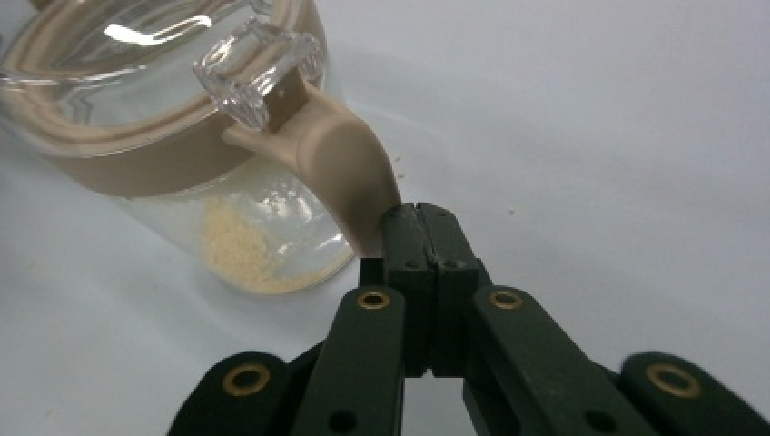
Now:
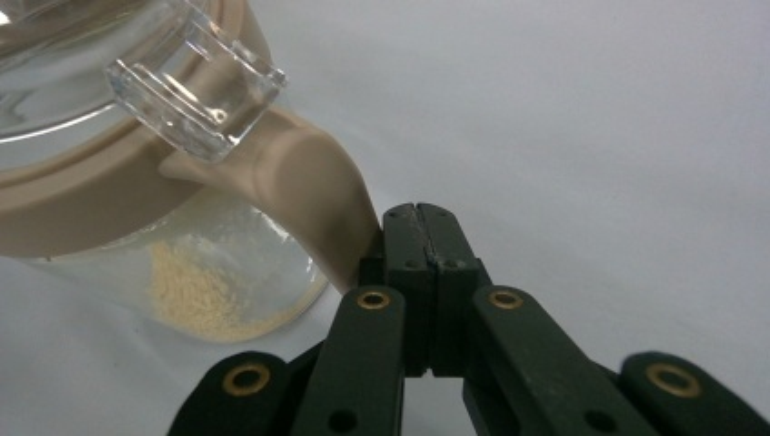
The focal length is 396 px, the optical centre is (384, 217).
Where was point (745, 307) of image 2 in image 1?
[674, 198]
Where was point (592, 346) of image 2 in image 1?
[556, 238]
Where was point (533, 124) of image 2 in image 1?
[498, 74]
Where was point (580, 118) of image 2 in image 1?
[538, 67]
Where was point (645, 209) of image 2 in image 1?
[594, 132]
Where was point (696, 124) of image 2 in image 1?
[634, 63]
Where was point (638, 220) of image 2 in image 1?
[589, 141]
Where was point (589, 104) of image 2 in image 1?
[545, 55]
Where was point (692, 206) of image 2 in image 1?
[632, 126]
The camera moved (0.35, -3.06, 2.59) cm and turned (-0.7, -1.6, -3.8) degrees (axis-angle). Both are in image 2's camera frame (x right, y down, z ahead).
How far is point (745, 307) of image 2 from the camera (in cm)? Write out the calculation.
Match in image 1: (674, 198)
Lens distortion: small
With the camera's turn undone = (674, 198) rotated by (0.7, 1.6, 3.8) degrees = (692, 213)
Parallax in y = 213 − 307 = -94 px
Pixels from centre = 213 − 217 = -4 px
Depth = (focal length × move down − pixels from centre × move ahead) ÷ parallax = (396 × (-3.06) − (-4) × 2.59) ÷ (-94) = (-1211.76 − (-10.36)) ÷ (-94) = -1201.4 ÷ (-94) = 12.8 cm
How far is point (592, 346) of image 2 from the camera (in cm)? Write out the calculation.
Match in image 1: (556, 238)
Lens distortion: small
With the camera's turn undone = (556, 238) rotated by (0.7, 1.6, 3.8) degrees = (568, 245)
Parallax in y = 245 − 346 = -101 px
Pixels from centre = 245 − 217 = 28 px
Depth = (focal length × move down − pixels from centre × move ahead) ÷ parallax = (396 × (-3.06) − 28 × 2.59) ÷ (-101) = (-1211.76 − 72.52) ÷ (-101) = -1284.28 ÷ (-101) = 12.7 cm
